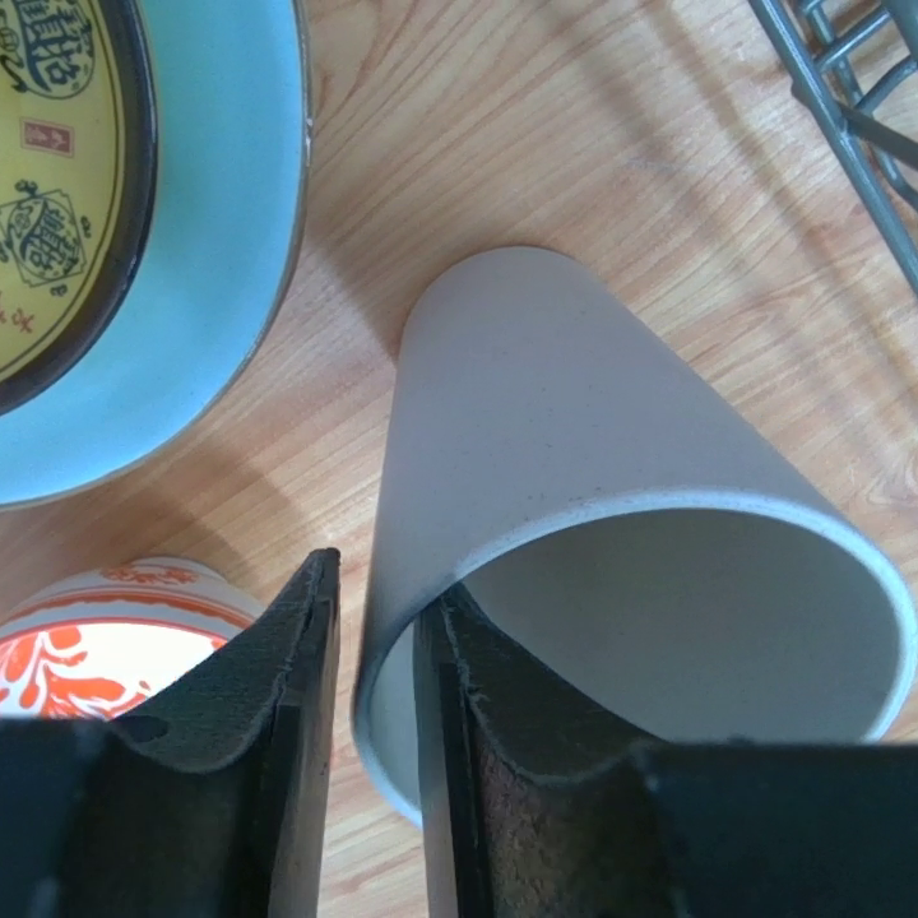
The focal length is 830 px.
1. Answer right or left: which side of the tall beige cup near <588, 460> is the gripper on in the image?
left
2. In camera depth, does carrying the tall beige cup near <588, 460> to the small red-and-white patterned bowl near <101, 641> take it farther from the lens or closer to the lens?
farther
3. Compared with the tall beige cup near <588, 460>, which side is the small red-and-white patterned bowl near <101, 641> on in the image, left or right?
left
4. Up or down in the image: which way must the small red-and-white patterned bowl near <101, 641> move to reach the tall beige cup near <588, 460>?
up
